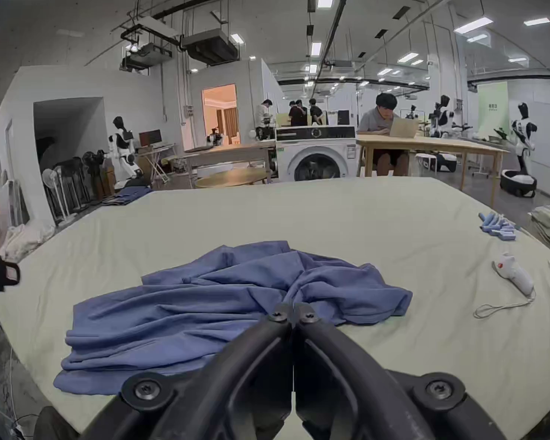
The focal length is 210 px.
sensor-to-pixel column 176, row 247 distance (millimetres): 555
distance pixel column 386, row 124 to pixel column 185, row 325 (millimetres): 2396
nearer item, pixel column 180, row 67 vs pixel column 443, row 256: pixel column 443, row 256
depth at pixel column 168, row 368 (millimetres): 230
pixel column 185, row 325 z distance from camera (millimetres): 295
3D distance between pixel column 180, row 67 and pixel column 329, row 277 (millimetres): 6980
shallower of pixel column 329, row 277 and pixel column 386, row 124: pixel column 329, row 277
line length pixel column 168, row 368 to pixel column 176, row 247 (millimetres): 372
